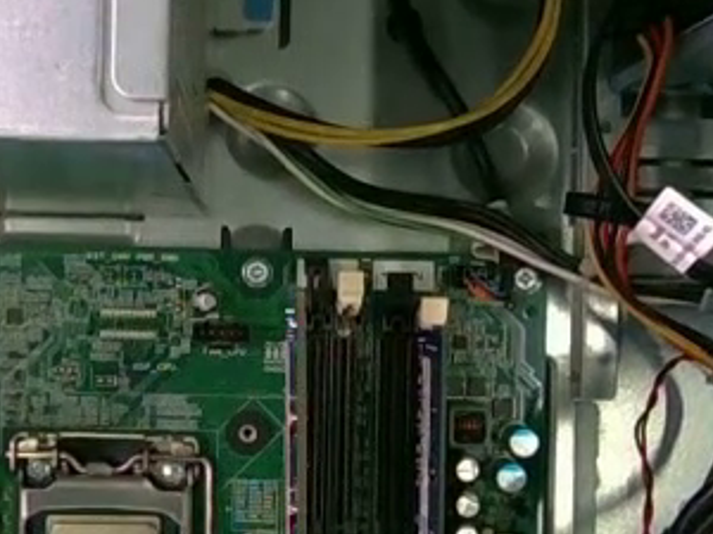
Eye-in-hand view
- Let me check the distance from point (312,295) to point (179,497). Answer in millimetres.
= 64
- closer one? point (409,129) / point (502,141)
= point (409,129)
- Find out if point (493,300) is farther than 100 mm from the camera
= Yes
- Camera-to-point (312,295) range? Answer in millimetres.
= 249
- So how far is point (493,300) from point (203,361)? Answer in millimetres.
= 79
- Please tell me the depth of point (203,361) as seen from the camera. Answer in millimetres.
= 251
